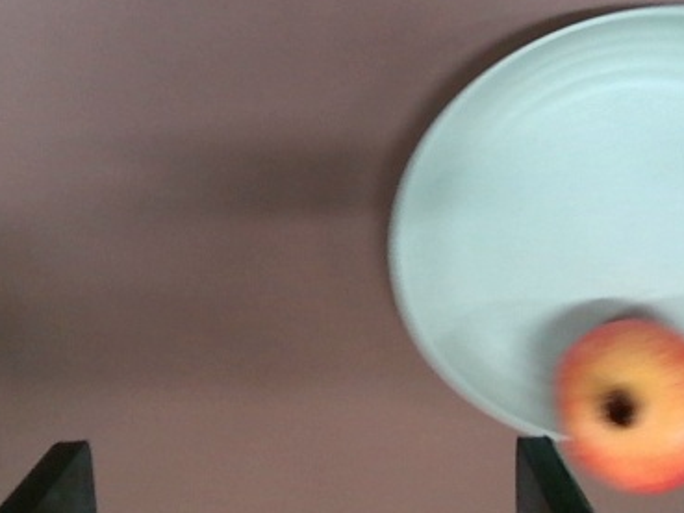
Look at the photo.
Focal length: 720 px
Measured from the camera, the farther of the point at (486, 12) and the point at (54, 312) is the point at (54, 312).
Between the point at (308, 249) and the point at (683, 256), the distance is 18.6 cm.
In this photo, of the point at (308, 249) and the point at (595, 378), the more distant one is the point at (308, 249).
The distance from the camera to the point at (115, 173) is 38.3 cm.
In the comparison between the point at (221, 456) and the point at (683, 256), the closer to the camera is the point at (683, 256).
